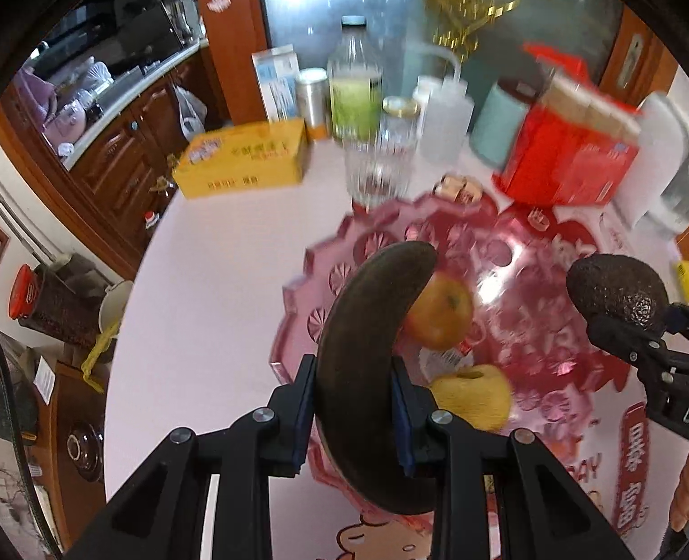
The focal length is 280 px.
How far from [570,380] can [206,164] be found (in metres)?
0.479

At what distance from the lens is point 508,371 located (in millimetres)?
222

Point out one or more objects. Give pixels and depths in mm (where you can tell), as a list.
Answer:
- yellow apple (476, 394): 162 mm
- dark brown banana (368, 345): 103 mm
- drinking glass (377, 169)
- orange-red apple (444, 313): 200 mm
- pink glass fruit plate (332, 254)

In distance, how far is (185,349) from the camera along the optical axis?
250mm

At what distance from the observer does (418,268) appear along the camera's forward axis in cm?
12.4

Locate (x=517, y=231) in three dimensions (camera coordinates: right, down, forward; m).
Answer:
(0.168, -0.049, 0.230)

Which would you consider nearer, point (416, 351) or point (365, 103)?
point (416, 351)

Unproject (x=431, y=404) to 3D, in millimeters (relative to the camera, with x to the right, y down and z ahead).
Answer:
(30, 43, 86)

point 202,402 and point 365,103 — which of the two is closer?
point 202,402

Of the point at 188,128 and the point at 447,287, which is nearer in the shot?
the point at 447,287

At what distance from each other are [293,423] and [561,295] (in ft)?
0.852

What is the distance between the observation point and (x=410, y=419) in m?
0.078

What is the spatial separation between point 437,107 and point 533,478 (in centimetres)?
38.3

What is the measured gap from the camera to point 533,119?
0.233m

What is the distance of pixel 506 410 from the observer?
15.7 centimetres

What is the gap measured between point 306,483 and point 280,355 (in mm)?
126

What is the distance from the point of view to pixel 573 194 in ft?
0.990

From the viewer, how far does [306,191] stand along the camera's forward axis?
34.6 cm
